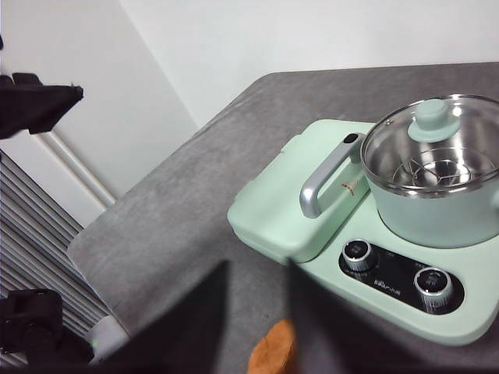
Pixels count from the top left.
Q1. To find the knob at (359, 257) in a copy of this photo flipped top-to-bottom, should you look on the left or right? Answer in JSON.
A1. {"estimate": "right"}

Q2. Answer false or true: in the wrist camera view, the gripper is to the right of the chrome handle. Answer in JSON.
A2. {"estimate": "false"}

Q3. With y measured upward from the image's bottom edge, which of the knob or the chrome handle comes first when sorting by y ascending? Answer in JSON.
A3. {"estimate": "the knob"}

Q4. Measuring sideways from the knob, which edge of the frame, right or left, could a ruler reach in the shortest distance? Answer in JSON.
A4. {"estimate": "right"}

